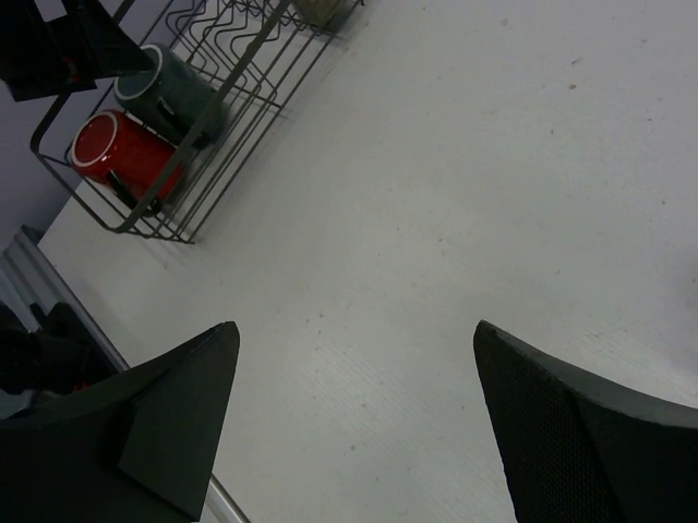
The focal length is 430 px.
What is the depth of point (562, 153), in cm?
36.9
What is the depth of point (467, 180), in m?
0.397
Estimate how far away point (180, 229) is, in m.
0.529
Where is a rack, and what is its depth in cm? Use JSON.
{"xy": [255, 48], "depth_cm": 41.4}
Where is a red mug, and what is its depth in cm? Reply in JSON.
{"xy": [115, 153], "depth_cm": 45.7}
